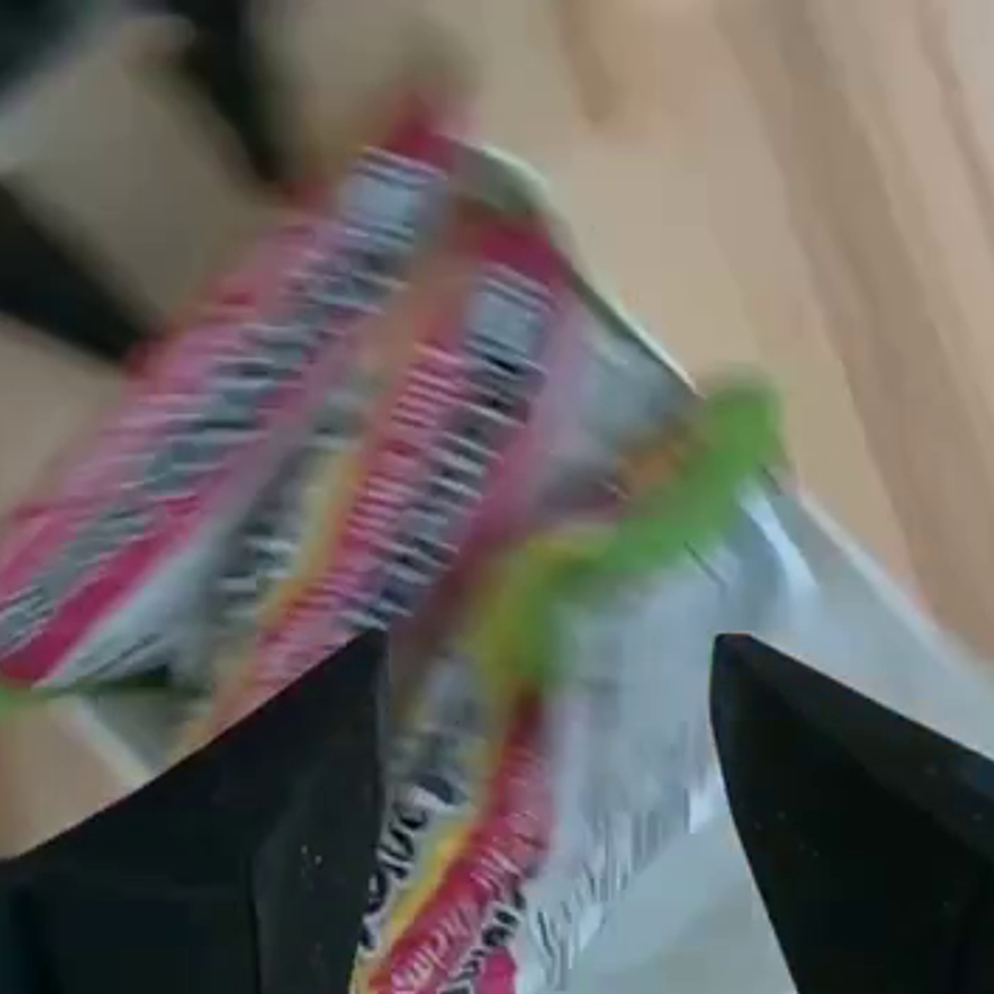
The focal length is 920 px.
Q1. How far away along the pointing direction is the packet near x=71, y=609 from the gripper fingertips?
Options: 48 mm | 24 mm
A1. 48 mm

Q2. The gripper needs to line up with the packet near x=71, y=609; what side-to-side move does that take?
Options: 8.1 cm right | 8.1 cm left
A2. 8.1 cm left

